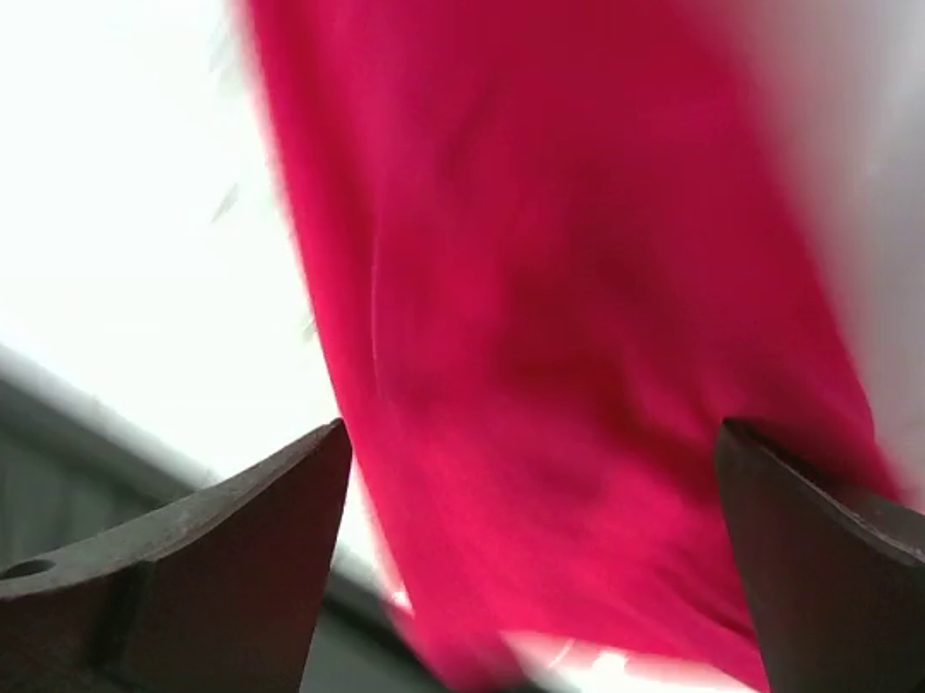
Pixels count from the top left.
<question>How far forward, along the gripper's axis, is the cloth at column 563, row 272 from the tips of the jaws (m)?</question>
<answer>0.027 metres</answer>
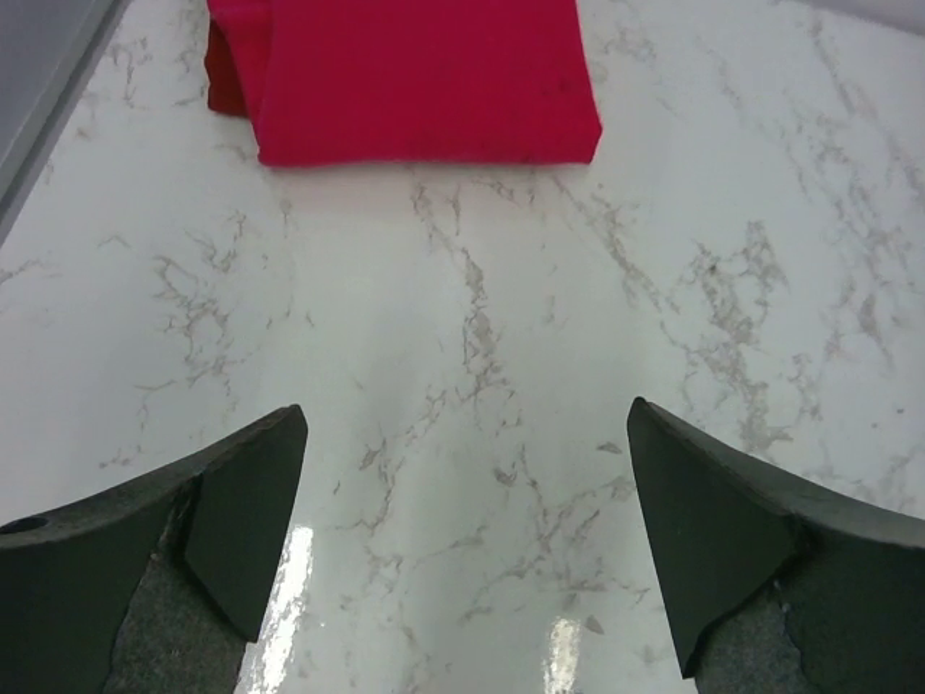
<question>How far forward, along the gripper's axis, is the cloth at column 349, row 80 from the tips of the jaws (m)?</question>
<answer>0.230 metres</answer>
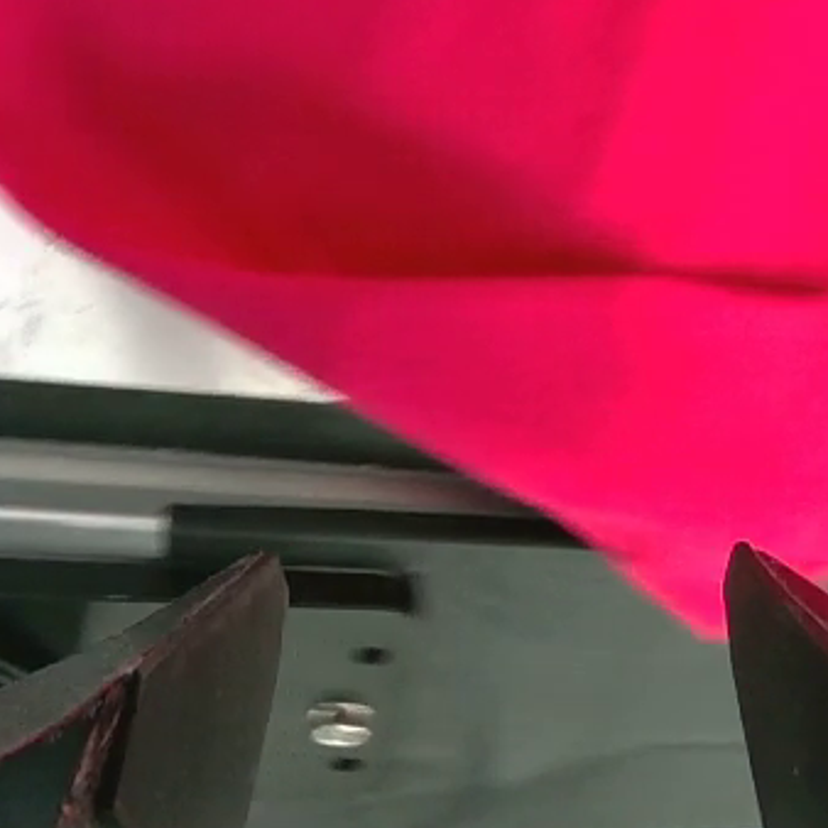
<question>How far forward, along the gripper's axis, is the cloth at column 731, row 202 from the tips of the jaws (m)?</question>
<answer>0.048 metres</answer>
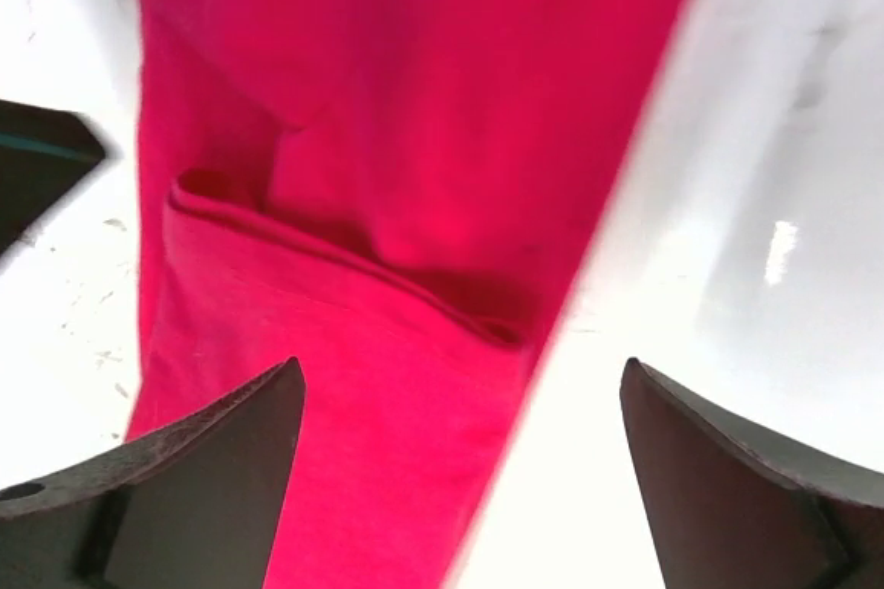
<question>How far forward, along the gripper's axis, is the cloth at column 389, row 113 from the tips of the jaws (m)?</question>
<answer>0.069 metres</answer>
